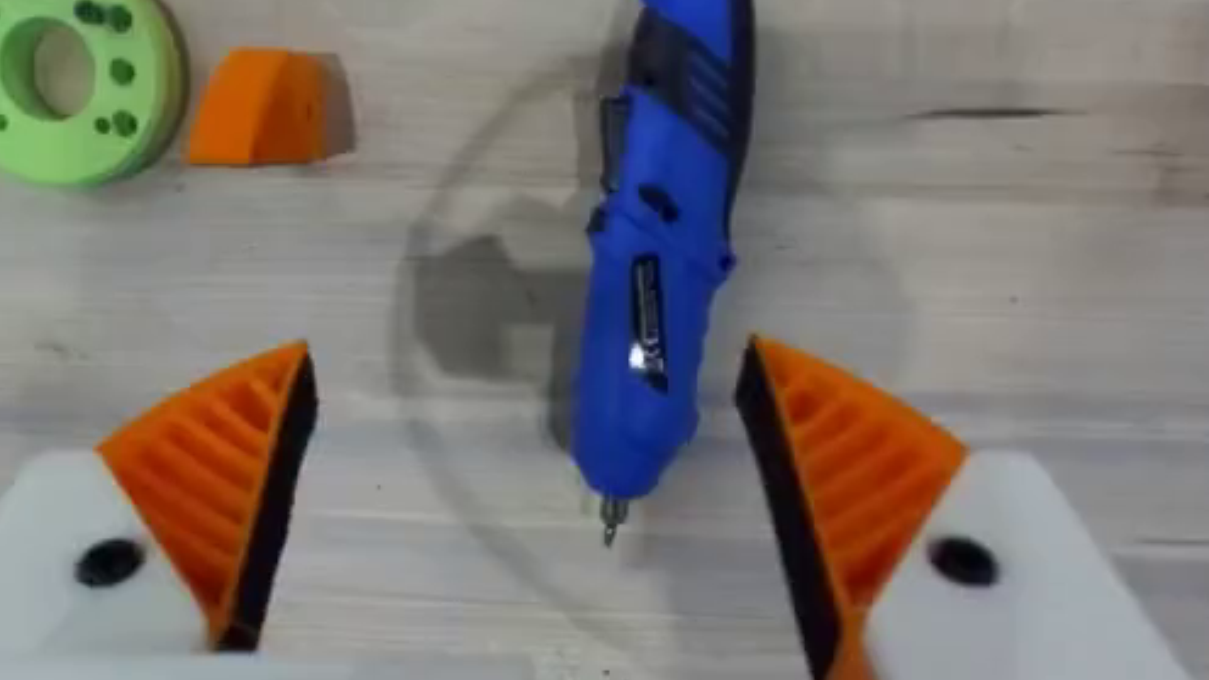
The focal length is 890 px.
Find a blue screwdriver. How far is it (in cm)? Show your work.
Position in the image: (678, 110)
Endpoints: (592, 238), (730, 252)
Apparent size = √((730 - 592)² + (252 - 238)²) = 139 px
True size ≈ 5.0 cm
Depth = focal length · true size / apparent size = 890 · 5.0 / 139 = 32.0 cm
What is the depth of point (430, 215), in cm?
36.0
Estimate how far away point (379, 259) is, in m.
0.364
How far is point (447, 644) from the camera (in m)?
0.399
